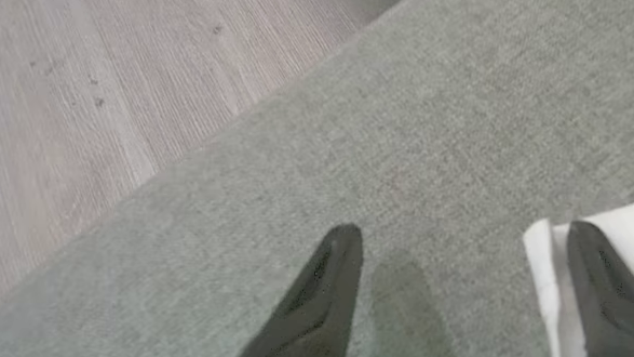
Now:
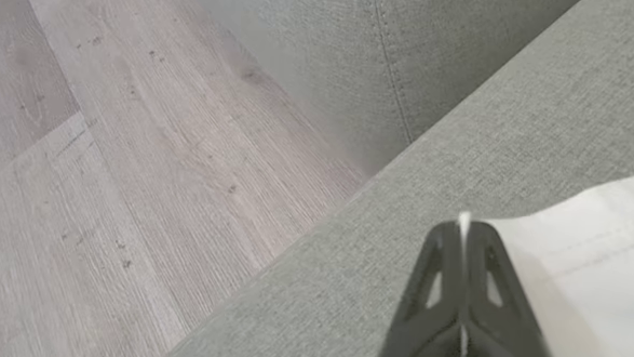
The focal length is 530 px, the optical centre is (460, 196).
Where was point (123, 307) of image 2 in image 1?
[95, 150]
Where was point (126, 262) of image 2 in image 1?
[99, 100]
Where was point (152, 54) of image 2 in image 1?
out of view
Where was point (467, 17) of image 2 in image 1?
out of view
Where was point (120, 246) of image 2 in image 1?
[93, 81]
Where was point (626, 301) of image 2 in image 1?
out of view
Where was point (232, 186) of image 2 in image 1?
[218, 26]
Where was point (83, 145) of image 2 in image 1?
out of view
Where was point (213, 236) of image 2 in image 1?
[194, 81]
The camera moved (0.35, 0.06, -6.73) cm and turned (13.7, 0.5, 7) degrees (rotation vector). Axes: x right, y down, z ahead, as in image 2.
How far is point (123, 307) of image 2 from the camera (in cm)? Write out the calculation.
Match in image 1: (95, 150)
Lens distortion: too large to triangulate
Estimated depth ≈ 63.2 cm
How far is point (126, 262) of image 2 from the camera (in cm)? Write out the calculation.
Match in image 1: (99, 100)
Lens distortion: too large to triangulate
Estimated depth ≈ 66.4 cm
